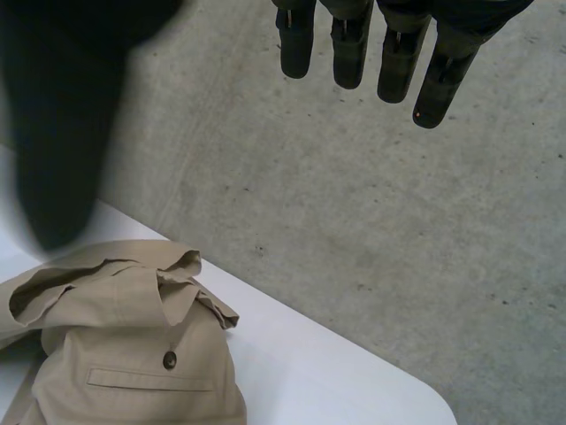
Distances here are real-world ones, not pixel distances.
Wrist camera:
Input: What's the distance between point (156, 135) and point (511, 59)?
Output: ~635 mm
Input: Checking: how far is point (511, 59) from my camera right now?
Output: 549 mm from the camera.
Input: How far from point (258, 229) is point (228, 93)?
Output: Looks like 262 mm.
Input: Please tell me the depth of point (156, 135) as seen from the camera.
Output: 686 mm, roughly.
